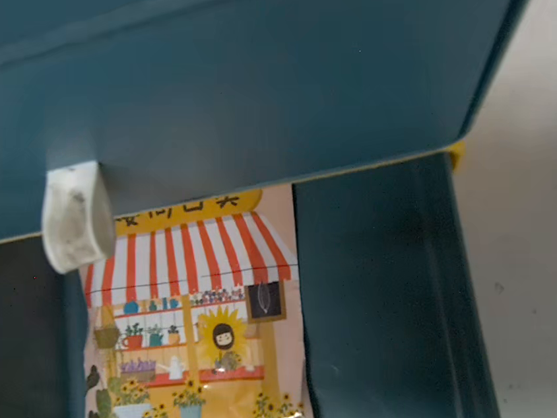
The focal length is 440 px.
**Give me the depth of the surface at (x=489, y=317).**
Approx. 18.0 centimetres

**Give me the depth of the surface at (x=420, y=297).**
Approx. 18.7 centimetres

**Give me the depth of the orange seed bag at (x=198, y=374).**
Approx. 19.8 centimetres

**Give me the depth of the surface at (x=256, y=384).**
Approx. 19.2 centimetres

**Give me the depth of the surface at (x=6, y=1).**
Approx. 5.4 centimetres

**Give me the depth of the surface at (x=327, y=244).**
Approx. 19.9 centimetres

